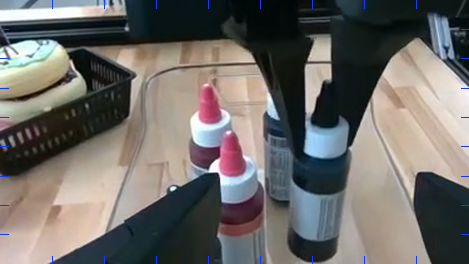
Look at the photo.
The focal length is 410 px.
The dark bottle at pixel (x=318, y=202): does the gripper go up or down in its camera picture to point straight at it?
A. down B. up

A

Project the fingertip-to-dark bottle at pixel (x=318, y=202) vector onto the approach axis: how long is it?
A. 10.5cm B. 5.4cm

A

